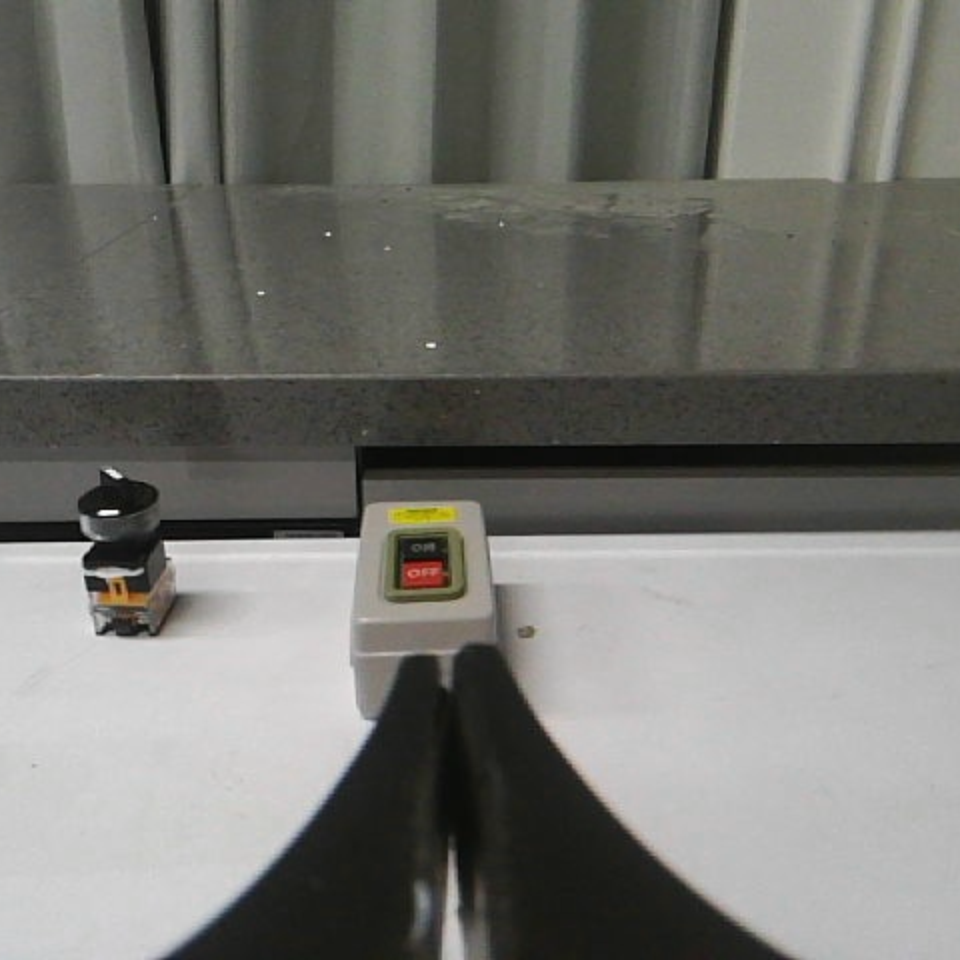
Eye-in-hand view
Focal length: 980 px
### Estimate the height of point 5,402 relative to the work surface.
8.3 centimeters

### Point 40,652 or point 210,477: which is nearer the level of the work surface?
point 40,652

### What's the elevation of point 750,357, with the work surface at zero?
9.6 centimeters

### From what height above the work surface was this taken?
26.5 centimeters

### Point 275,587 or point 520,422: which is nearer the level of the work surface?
point 275,587

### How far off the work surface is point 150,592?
2.4 centimeters

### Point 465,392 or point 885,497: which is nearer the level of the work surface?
point 885,497

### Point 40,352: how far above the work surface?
9.5 centimeters

